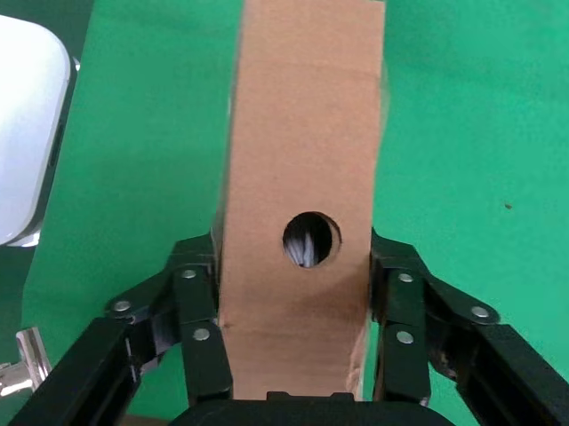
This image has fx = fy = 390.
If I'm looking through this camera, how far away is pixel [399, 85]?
Maybe 43.7 cm.
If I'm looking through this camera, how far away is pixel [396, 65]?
Maybe 43.9 cm.
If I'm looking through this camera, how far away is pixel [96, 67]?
Maybe 41.3 cm.
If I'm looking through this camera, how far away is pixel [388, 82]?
Maybe 43.8 cm.
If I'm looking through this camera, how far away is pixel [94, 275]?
Maybe 38.9 cm.
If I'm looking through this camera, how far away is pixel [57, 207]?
Maybe 39.4 cm.
